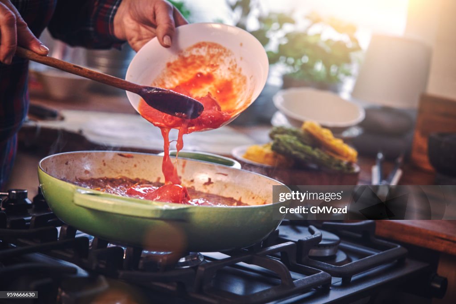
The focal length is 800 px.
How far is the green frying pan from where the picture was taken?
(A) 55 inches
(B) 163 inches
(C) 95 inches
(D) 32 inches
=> (D)
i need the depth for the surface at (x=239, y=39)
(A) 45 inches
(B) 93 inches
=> (A)
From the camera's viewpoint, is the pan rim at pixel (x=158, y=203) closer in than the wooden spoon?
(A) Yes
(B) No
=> (A)
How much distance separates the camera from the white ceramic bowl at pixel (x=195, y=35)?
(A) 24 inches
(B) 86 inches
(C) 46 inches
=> (C)
